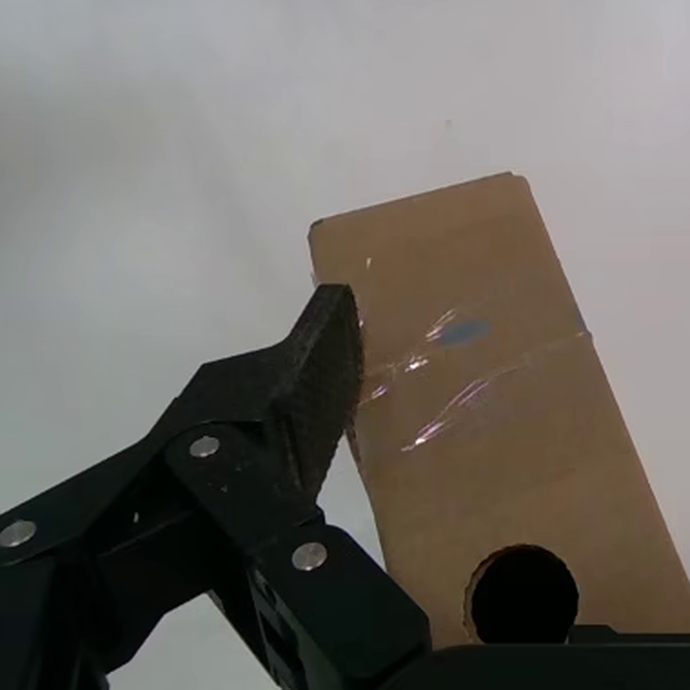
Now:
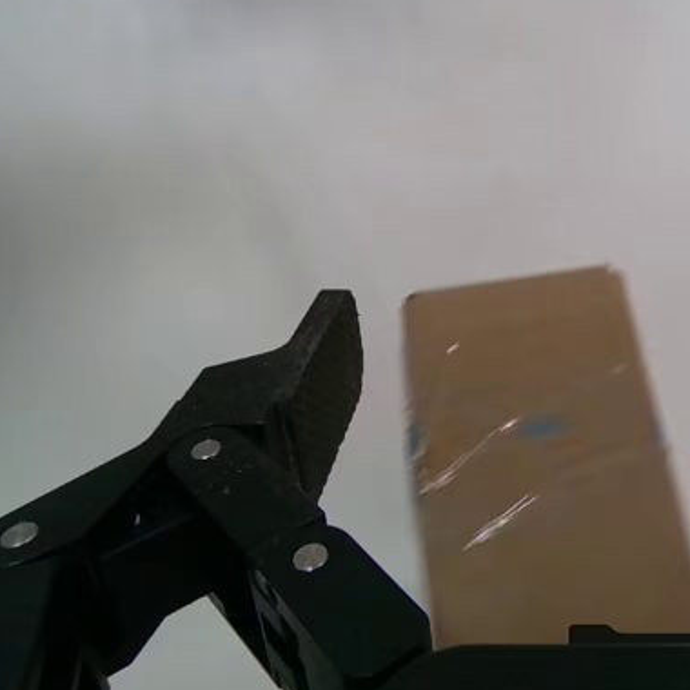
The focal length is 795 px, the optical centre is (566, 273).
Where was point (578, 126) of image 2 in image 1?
[531, 83]
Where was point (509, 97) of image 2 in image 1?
[461, 52]
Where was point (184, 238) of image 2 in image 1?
[120, 193]
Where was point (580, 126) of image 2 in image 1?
[533, 83]
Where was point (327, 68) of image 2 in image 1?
[273, 19]
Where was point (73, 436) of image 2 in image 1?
[1, 395]
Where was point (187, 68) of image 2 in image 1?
[125, 16]
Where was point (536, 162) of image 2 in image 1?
[488, 119]
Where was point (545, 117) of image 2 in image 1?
[498, 73]
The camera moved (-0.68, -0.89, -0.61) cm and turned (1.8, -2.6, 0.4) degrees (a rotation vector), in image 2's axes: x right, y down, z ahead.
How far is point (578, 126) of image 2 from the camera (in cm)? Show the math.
In image 1: (531, 83)
Lens distortion: small
Without the rotation = (531, 83) rotated by (-1.8, 2.6, -0.4) degrees = (566, 110)
Parallax in y = 110 - 126 = -16 px
Pixels from centre = 110 - 273 = -163 px
Depth = (focal length * move down - pixels from centre * move ahead) / parallax = (795 * (-0.89) - (-163) * (-0.61)) / (-16) = (-707.55 - 99.43) / (-16) = -806.98 / (-16) = 50.4 cm
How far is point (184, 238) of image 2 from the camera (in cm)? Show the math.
In image 1: (120, 193)
Lens distortion: small
Without the rotation = (120, 193) rotated by (-1.8, 2.6, -0.4) degrees = (167, 223)
Parallax in x = 167 - 184 = -17 px
Pixels from centre = 167 - 566 = -399 px
Depth = (focal length * move right - pixels from centre * move ahead) / parallax = (795 * (-0.68) - (-399) * (-0.61)) / (-17) = (-540.6 - 243.39) / (-17) = -783.99 / (-17) = 46.1 cm
